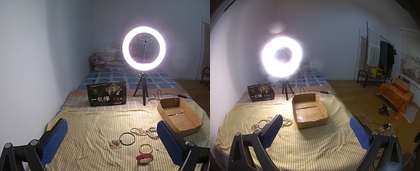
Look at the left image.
The bed at (93, 119): how much farther than the red watch at (144, 158)? A rough figure will do.
Answer:
About 28cm further away.
What's the camera depth reading for the surface at (161, 24)? A rough figure will do.
Answer:
149cm.
dist the surface at (145, 13) to the bed at (93, 119)? A rough figure will do.
Answer:
About 183cm apart.
Say the depth of the surface at (135, 11). A rough figure will do.
Answer:
That's 145cm.
15cm: is the surface at (140, 148) farther than that from the camera?
Answer:
yes
The surface at (53, 121) is how far from the camera? A rough figure will do.
Answer:
53cm.
